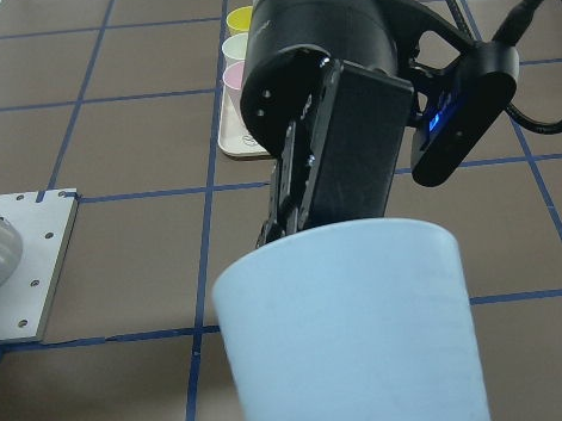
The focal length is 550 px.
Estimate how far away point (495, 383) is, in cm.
61.9
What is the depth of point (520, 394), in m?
0.609
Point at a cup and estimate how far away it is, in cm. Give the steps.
Pixel: (346, 319)
Edges: (248, 419), (481, 375)
Apparent size = sqrt((481 - 248)^2 + (419 - 375)^2) = 237 px
True size: about 7.0 cm
Distance = focal length * true size / apparent size = 550 * 7.0 / 237 = 16.2 cm
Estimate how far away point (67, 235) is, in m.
0.767
